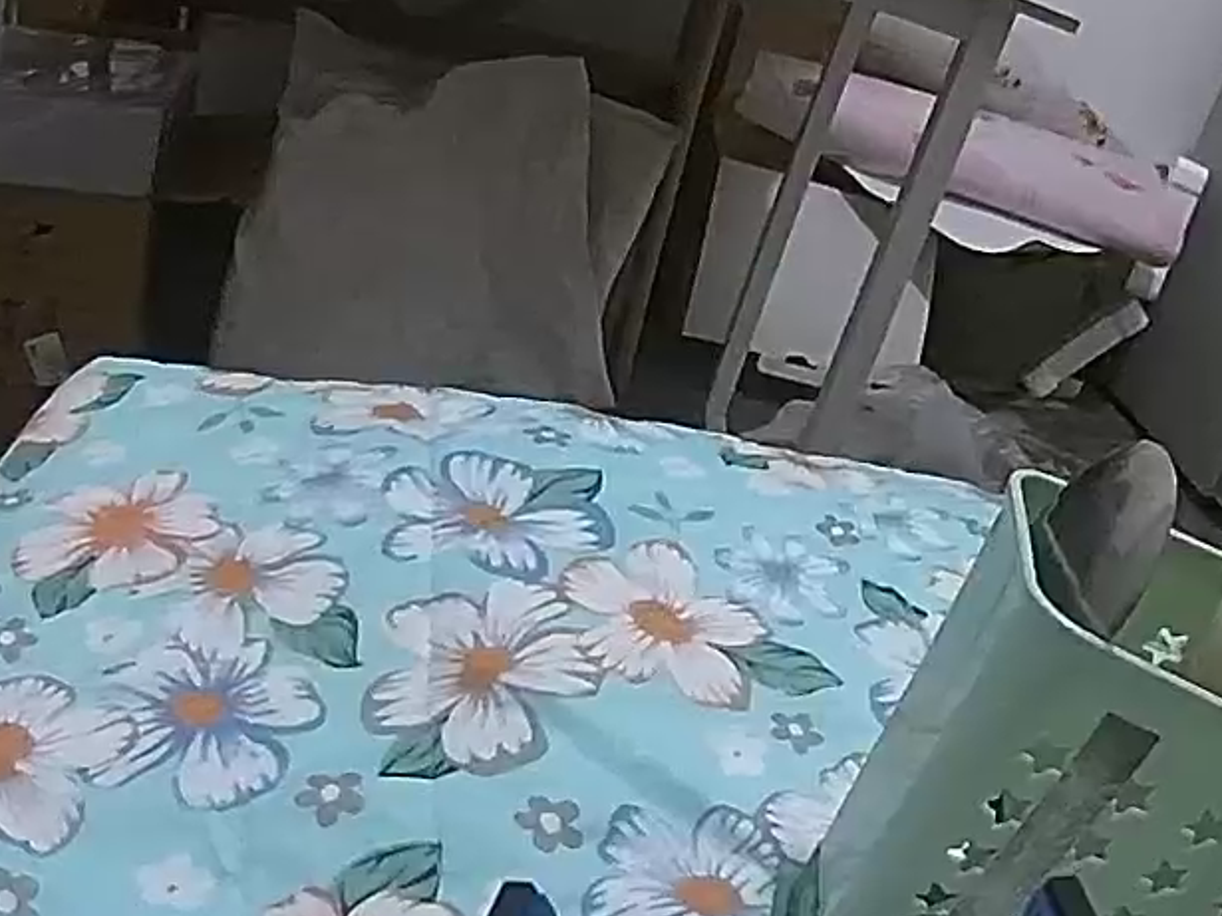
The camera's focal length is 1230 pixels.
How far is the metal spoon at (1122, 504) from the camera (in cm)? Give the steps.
Real size ≈ 3.5 cm
Endpoints: (1069, 604), (1156, 441)
Size in the image = √((1156 - 1069)² + (604 - 441)²) = 185 px
Depth = focal length × real size / size in the image = 1230 × 3.5 / 185 = 23.3 cm
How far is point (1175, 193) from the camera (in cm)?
208.4
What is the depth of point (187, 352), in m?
1.320
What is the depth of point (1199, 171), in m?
2.126
